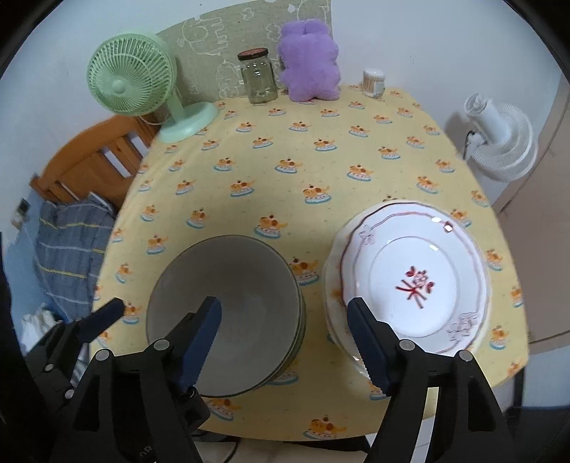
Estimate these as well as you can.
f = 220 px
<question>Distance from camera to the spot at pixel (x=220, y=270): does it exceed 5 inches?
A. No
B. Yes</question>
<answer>B.</answer>
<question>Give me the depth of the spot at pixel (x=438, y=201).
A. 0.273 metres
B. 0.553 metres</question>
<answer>A.</answer>
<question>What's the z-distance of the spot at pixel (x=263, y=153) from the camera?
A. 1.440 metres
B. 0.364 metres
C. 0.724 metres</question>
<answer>B.</answer>
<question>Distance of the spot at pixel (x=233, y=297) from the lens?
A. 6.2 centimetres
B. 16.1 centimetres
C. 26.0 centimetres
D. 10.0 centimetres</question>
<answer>B.</answer>
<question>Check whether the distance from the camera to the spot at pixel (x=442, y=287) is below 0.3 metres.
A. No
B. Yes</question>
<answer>B.</answer>
